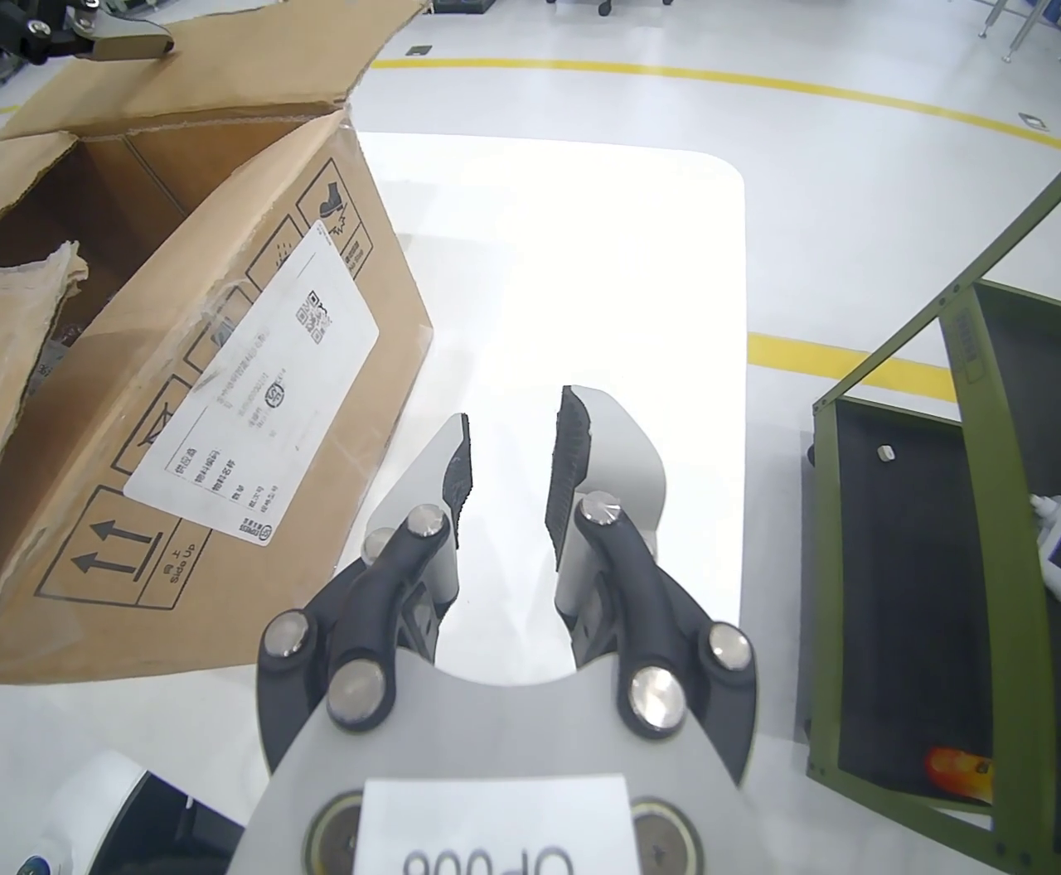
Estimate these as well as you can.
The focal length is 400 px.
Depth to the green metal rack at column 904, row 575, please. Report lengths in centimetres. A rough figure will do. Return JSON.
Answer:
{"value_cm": 64}
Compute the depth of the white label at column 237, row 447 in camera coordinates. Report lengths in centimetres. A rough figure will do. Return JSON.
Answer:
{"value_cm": 16}
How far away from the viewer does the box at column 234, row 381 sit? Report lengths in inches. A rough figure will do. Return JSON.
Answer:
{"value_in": 6}
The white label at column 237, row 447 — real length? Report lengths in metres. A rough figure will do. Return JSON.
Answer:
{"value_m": 0.13}
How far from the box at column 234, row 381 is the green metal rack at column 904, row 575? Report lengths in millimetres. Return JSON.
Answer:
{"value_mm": 969}
